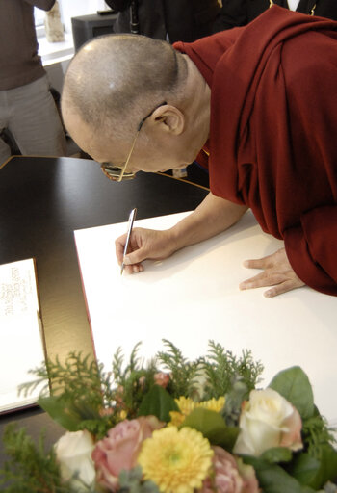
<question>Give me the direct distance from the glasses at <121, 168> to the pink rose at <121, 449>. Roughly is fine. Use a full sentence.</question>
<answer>The vector from the glasses at <121, 168> to the pink rose at <121, 449> has a length of 57 cm.</answer>
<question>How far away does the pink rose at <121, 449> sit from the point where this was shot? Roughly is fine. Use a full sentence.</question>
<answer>By my estimate, the pink rose at <121, 449> is 76 cm from the camera.</answer>
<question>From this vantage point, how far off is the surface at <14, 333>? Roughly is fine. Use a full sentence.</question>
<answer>The camera is separated from the surface at <14, 333> by 116 cm.</answer>
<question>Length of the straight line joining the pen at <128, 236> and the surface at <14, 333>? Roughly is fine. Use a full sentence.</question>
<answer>Measured point to point, the pen at <128, 236> and the surface at <14, 333> are 26 cm apart.</answer>
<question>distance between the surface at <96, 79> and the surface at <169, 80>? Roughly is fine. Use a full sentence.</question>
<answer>The distance separating the surface at <96, 79> and the surface at <169, 80> is roughly 11 cm.</answer>
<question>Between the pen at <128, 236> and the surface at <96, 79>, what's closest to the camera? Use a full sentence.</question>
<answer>Out of the pen at <128, 236> and the surface at <96, 79>, closest to the camera is the surface at <96, 79>.</answer>
